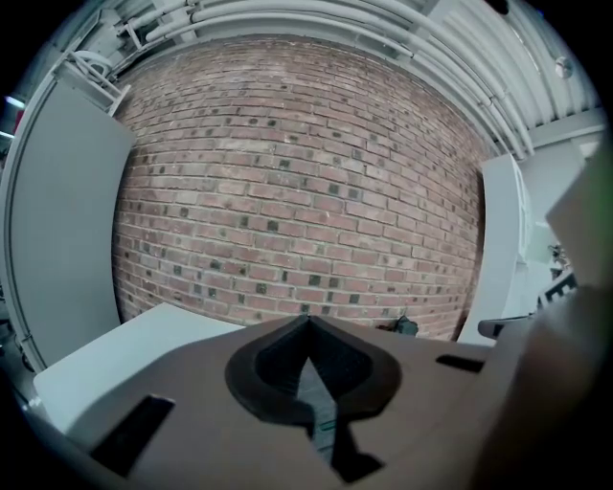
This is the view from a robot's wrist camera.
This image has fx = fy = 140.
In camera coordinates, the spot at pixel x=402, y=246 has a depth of 56.3 centimeters.
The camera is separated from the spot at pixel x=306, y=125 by 48.6 centimeters.
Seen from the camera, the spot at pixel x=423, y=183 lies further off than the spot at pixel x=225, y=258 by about 7.5 centimeters.
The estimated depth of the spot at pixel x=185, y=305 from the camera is 47.6 centimeters.
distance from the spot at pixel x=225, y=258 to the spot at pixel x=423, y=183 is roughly 94.2 centimeters
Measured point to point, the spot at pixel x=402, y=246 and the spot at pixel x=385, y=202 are 20.7 centimeters apart.
